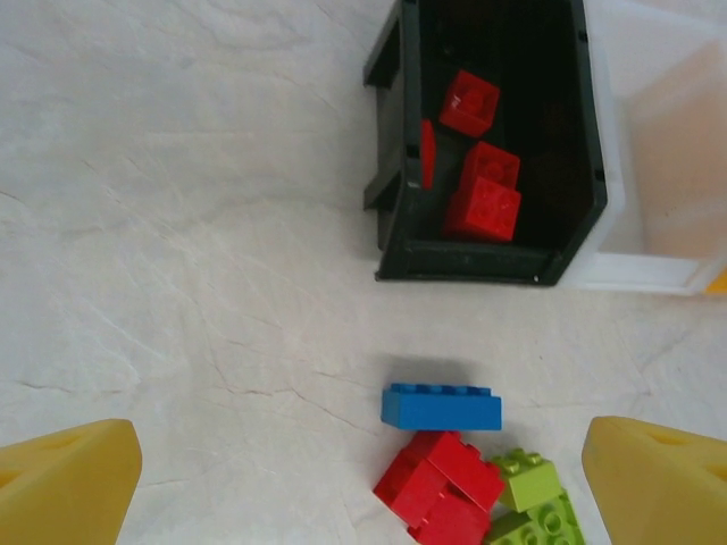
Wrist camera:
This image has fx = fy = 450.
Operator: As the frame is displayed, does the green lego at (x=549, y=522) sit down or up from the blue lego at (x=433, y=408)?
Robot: down
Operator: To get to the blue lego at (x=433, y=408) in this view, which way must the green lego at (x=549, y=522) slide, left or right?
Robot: left
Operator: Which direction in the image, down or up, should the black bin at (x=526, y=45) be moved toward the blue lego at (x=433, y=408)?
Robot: down
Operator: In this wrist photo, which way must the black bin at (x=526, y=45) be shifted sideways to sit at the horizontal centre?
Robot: left
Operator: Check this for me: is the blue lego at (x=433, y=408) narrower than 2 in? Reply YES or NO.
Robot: YES.
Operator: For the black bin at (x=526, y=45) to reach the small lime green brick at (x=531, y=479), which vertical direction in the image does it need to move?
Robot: down
